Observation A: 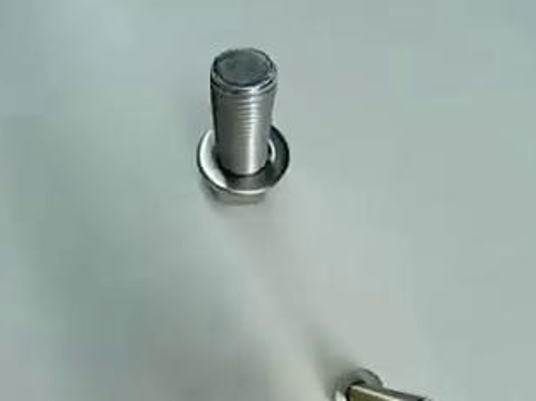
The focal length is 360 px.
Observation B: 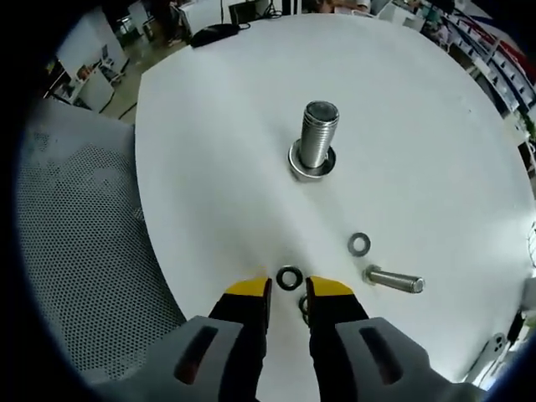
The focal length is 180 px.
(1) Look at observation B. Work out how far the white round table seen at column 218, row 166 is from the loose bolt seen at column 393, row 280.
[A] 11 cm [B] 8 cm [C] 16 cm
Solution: C
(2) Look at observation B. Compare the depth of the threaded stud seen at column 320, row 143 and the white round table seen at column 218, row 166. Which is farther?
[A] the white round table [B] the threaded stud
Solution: A
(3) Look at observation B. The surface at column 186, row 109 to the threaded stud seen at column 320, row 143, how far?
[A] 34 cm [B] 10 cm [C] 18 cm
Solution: C
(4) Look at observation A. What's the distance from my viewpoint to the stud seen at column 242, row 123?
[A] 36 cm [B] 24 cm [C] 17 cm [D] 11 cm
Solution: D
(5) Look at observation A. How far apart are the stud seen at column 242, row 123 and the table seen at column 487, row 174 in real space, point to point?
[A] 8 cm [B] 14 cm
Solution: B
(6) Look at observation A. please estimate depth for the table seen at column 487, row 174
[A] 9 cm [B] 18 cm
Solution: B
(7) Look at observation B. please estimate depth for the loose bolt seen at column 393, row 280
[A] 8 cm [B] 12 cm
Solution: A
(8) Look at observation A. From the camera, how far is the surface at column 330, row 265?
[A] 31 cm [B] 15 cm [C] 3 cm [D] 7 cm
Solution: B
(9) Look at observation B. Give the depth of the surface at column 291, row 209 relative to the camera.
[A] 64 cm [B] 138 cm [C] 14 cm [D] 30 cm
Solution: C
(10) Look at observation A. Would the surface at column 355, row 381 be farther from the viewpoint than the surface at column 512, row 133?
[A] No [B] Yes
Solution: A
